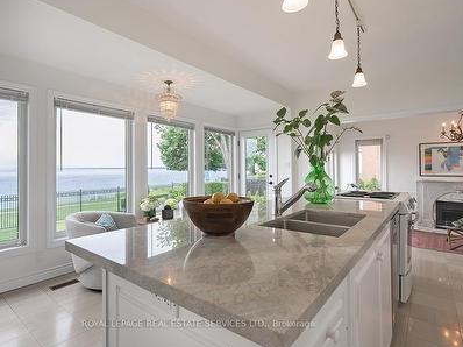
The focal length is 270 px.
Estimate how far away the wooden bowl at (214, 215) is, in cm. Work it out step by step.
Edge pixels: (182, 203), (253, 205)
Actual span ≈ 29.4 cm
Apparent span = √((253 - 182)² + (205 - 203)²) = 71 px
Distance = focal length × actual span / apparent span = 270 × 29.4 / 71 = 111.8 cm
